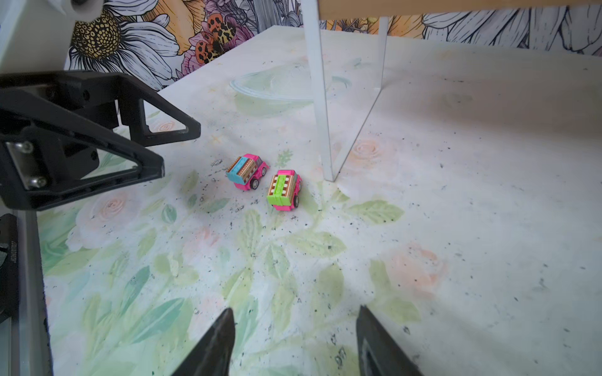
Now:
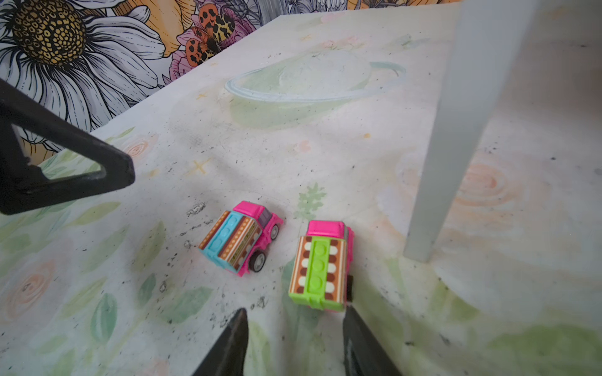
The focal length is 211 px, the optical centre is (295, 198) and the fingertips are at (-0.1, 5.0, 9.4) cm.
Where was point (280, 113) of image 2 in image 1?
[270, 107]
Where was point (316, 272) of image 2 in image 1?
[279, 187]
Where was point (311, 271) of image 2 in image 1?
[277, 187]
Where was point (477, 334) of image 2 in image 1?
[346, 205]
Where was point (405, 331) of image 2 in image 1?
[319, 206]
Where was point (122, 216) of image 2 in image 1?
[167, 167]
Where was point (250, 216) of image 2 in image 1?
[251, 159]
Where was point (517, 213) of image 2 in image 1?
[378, 162]
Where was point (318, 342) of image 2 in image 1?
[282, 213]
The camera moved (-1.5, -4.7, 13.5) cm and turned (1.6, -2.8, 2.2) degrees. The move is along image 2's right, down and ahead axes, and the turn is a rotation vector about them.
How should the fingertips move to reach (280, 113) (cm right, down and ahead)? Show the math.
Same point in image 1: (270, 107)
Lens distortion: small
Without the rotation = (270, 107) rotated by (-1.6, 2.8, -2.2) degrees = (277, 115)
Parallax in x = 277 - 280 = -3 px, too small to triangulate
Estimated depth ≈ 25.6 cm
Right of the camera ≈ -1.8 cm
Down from the camera ≈ -9.6 cm
From the fingertips = (right, down, depth) - fingertips = (-1.8, -9.6, 25.6) - (-0.1, 5.0, 9.4) = (-1.7, -14.6, 16.2) cm
Would the fingertips close on that exact spot? no
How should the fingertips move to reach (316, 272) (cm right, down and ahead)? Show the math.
Same point in image 1: (279, 187)
Lens distortion: small, but non-square pixels can throw off triangulation
Estimated depth ≈ 9.8 cm
Right of the camera ≈ 1.0 cm
Down from the camera ≈ 3.2 cm
From the fingertips = (right, down, depth) - fingertips = (1.0, 3.2, 9.8) - (-0.1, 5.0, 9.4) = (1.1, -1.8, 0.4) cm
Would the fingertips close on that exact spot? maybe
